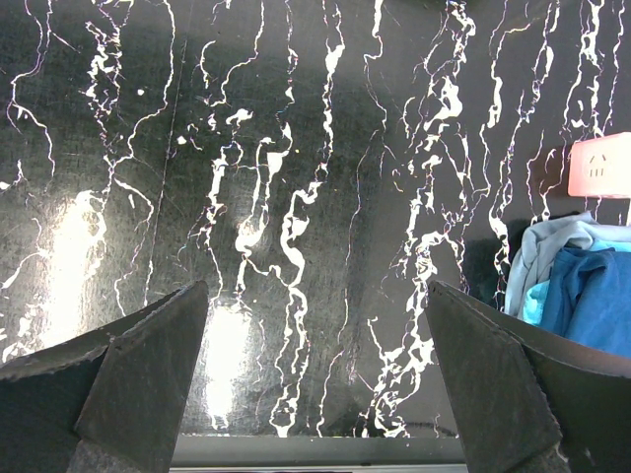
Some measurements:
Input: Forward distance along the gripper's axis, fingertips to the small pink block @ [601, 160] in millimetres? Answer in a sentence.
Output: Depth-wise, along the approach, the small pink block @ [601, 160] lies in front of the fingers by 230 mm.
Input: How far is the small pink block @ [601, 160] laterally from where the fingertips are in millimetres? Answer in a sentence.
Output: Seen from the wrist camera, the small pink block @ [601, 160] is offset from the fingertips by 290 mm to the right.
